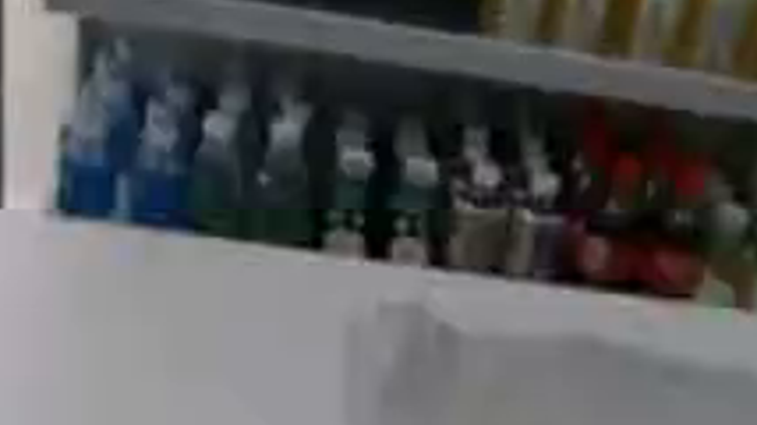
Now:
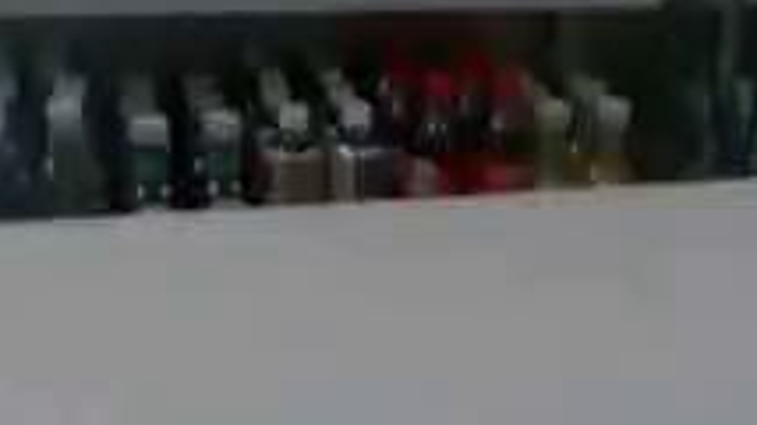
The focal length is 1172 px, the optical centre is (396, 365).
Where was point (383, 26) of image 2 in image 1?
[591, 107]
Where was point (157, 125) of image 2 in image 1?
[364, 160]
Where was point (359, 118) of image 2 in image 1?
[547, 187]
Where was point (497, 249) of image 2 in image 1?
[582, 336]
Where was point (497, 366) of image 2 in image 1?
out of view
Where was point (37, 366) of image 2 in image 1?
[198, 353]
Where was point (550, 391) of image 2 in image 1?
out of view
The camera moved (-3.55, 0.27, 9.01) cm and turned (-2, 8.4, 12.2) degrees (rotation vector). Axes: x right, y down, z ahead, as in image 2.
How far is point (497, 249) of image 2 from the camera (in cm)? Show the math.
Match in image 1: (582, 336)
Lens distortion: small
Corrected for the turn = (582, 336) rotated by (2, -8.4, -12.2) degrees = (396, 276)
Shift in x = 396 - 497 = -101 px
Pixels from centre = 396 - 396 = 0 px
Depth = (focal length * move right - pixels from centre * move ahead) / shift = (1172 * (-3.55) - 0 * 9.01) / (-101) = (-4160.6 - 0) / (-101) = -4160.6 / (-101) = 41.2 cm
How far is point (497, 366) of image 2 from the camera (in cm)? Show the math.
Match in image 1: out of view, so can't triangulate
Depth ≈ 33.7 cm
